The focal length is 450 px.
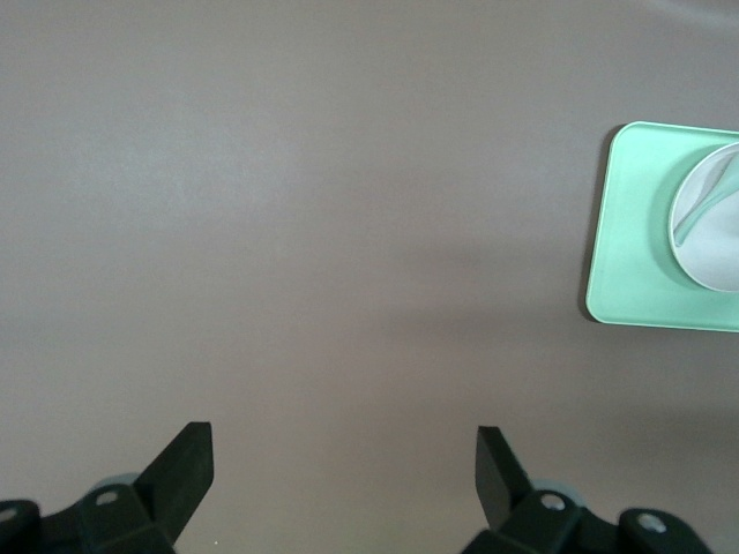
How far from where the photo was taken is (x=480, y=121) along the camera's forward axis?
56.1 cm

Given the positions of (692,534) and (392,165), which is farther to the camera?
(392,165)

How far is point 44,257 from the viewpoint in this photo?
1.803ft

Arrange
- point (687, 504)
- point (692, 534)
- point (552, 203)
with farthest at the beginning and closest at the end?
point (687, 504), point (552, 203), point (692, 534)

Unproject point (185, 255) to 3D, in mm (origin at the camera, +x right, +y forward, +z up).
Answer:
(-236, 561, 33)

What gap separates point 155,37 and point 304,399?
0.481 m

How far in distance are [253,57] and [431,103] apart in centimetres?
22.1

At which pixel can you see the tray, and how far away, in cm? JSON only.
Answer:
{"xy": [624, 232], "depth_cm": 59.5}

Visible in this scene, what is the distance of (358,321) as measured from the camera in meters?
0.590

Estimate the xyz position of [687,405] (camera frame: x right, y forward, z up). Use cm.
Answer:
(45.7, 64.4, -18.0)

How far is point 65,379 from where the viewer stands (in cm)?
57.5

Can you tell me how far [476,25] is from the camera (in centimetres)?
54.3

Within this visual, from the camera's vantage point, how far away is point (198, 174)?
54.7 cm

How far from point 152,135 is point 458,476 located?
60.5 centimetres

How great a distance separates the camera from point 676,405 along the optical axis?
643mm

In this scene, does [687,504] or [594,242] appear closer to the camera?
[594,242]

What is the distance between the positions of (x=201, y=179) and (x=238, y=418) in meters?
0.315

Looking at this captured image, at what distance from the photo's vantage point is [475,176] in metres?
0.571
